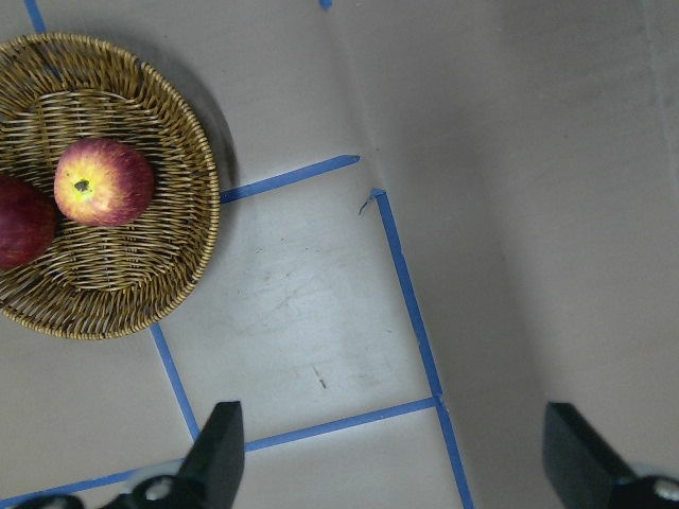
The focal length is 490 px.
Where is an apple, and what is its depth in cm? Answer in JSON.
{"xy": [104, 177], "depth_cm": 36.8}
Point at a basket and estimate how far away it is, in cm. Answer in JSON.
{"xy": [102, 283], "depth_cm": 45.0}
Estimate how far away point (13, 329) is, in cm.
46.8
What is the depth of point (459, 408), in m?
0.459
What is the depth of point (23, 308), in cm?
43.1
